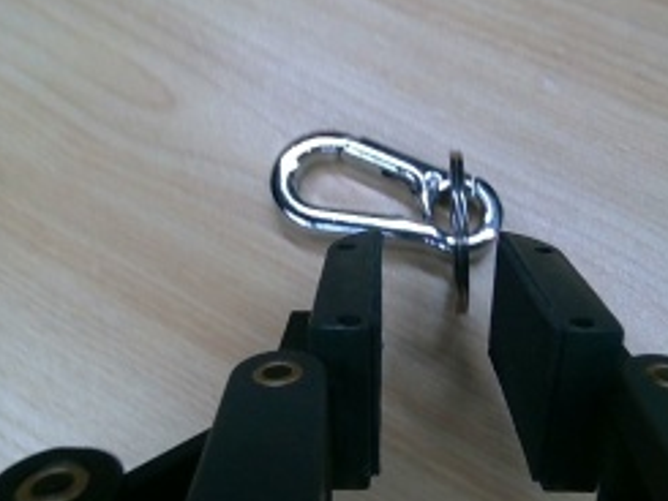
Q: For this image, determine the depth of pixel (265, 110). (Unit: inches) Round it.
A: Approx. 5 inches.
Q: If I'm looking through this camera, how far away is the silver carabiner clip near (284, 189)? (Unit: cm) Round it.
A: Approx. 13 centimeters.
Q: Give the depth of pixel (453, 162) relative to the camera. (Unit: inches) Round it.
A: Approx. 5 inches.
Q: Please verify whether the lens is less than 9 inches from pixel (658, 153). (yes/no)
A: Yes.
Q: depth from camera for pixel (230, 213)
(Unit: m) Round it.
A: Approx. 0.13 meters.
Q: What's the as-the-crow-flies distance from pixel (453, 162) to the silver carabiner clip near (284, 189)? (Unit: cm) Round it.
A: Approx. 4 centimeters.
